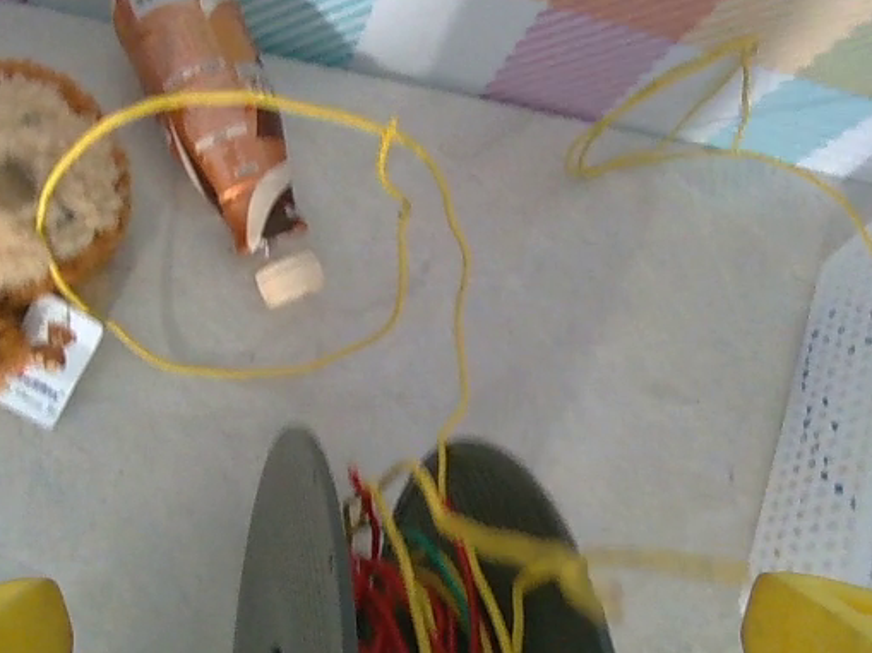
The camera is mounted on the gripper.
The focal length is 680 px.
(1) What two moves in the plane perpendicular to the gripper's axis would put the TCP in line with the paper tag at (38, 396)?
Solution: Go 0.160 meters left and 0.073 meters down.
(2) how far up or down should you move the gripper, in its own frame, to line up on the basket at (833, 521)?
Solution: Go 0.153 meters down.
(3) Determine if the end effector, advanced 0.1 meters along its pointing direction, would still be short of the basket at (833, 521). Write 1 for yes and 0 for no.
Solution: 1
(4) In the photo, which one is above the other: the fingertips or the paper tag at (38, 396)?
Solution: In the photo, the paper tag at (38, 396) is above the fingertips.
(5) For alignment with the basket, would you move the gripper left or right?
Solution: From what I can see, right.
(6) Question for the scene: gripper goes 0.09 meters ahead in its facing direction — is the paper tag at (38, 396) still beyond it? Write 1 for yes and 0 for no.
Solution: 1
